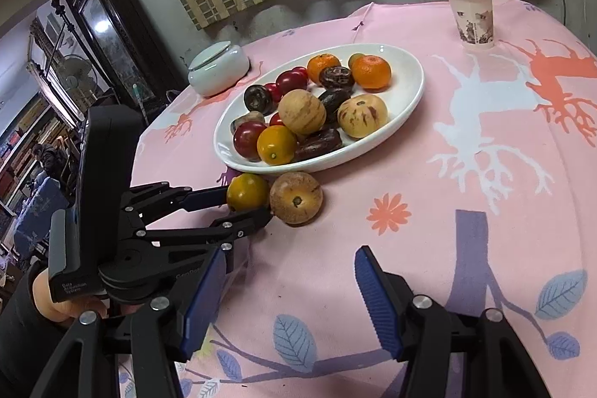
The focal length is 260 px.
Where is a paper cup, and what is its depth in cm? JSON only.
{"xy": [470, 4], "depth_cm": 21.2}
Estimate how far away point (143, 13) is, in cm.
110.1
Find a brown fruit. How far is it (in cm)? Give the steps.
Position in the image: (295, 196)
Opposite edges: (270, 198), (322, 198)
Size in pixels = 322 - 270 = 52 px
True size ~ 4.1 cm
Depth = focal length * true size / size in pixels = 260 * 4.1 / 52 = 20.5 cm
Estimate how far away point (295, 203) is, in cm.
19.6
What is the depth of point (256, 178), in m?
0.219
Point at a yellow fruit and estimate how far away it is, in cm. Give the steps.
Position in the image: (248, 190)
Opposite edges: (247, 173), (247, 209)
Size in pixels = 209 - 173 = 36 px
True size ~ 3.0 cm
Depth = focal length * true size / size in pixels = 260 * 3.0 / 36 = 21.7 cm
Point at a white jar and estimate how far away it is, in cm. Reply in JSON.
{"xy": [222, 63], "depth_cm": 47.3}
